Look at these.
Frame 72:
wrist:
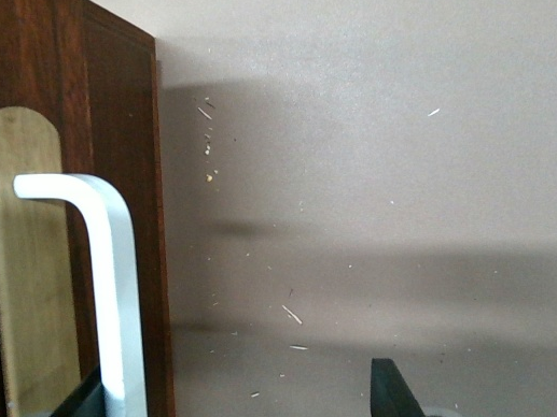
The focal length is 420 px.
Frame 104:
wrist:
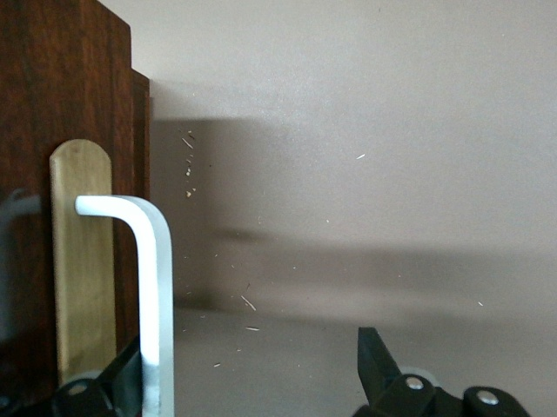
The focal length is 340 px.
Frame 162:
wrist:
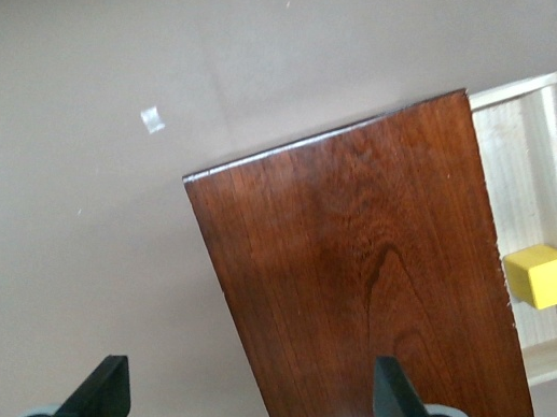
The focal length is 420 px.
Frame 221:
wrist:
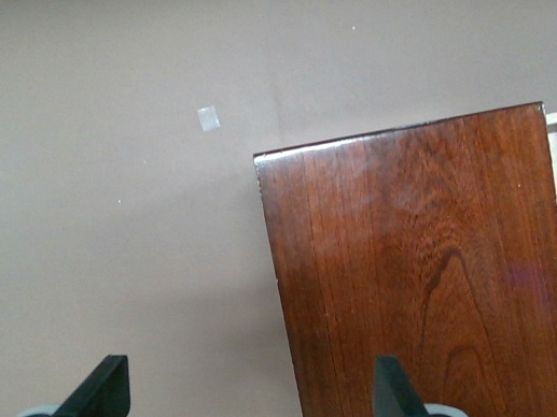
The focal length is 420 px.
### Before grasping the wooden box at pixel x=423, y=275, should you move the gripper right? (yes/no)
yes

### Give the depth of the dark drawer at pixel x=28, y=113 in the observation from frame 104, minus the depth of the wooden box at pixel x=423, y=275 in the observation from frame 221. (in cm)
-25 cm

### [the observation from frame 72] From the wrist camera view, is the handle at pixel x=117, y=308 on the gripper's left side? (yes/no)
yes

